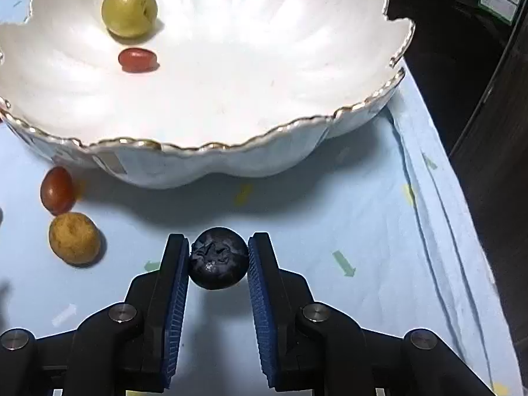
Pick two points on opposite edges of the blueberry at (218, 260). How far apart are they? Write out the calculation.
Actual size ≈ 2.1 cm
Edges: (218, 227), (218, 289)
Size in pixels = 289 − 227 = 62 px
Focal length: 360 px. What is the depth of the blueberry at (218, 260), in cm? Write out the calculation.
Depth = focal length × actual size ÷ size in pixels = 360 × 2.1 ÷ 62 = 12.2 cm
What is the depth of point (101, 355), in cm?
6.3
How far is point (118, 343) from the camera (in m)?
0.069
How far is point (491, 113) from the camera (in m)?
0.326
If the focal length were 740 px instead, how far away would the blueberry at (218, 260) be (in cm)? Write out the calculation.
Depth = focal length × actual size ÷ size in pixels = 740 × 2.1 ÷ 62 = 25.1 cm
